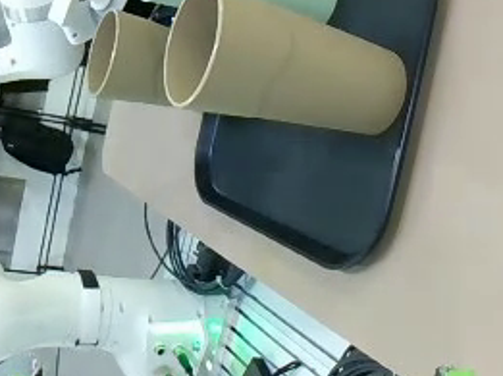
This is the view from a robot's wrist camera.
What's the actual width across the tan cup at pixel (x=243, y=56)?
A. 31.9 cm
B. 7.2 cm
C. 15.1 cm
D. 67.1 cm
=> B. 7.2 cm
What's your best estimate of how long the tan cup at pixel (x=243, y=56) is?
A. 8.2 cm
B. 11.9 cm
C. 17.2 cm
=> C. 17.2 cm
